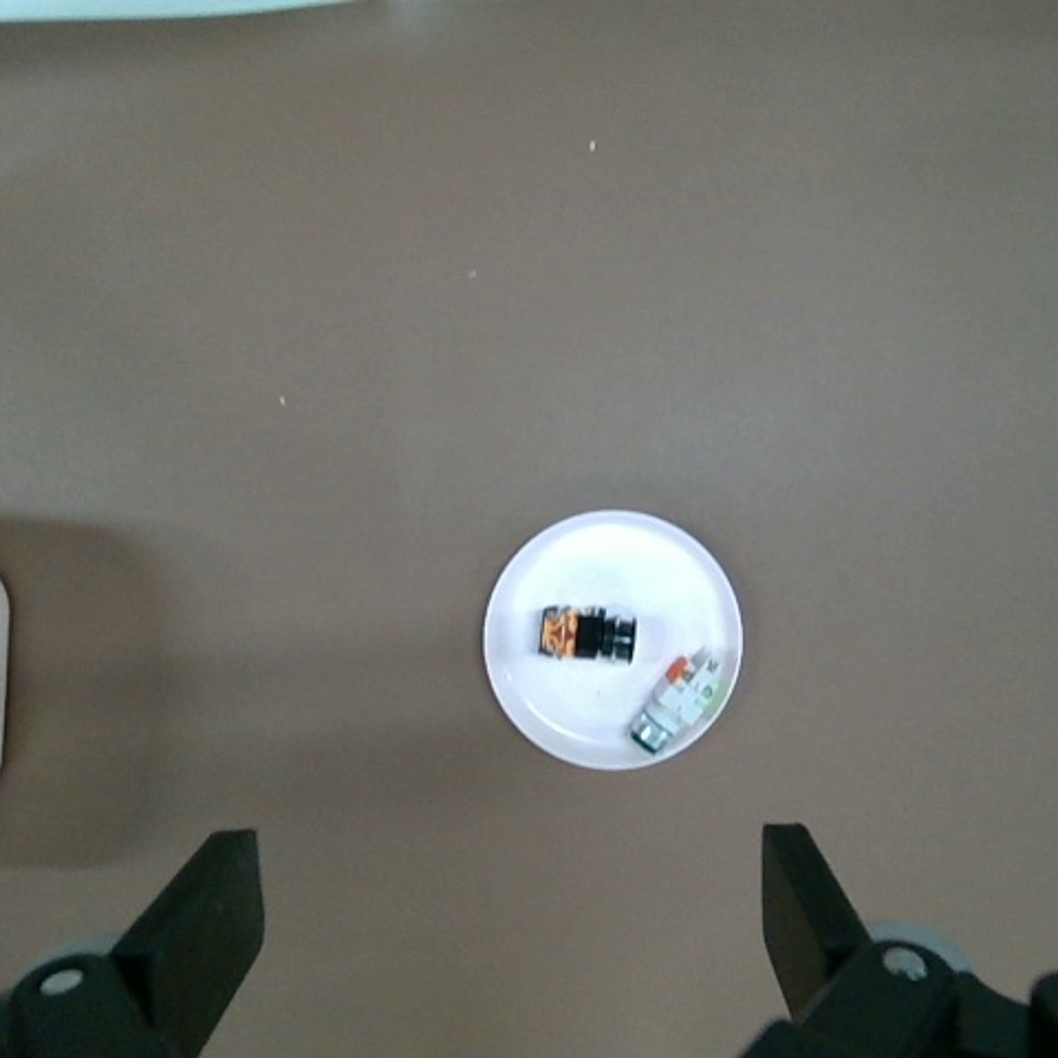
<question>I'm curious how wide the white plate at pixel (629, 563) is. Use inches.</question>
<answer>7.2</answer>
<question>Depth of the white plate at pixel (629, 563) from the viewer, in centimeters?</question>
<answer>62.2</answer>
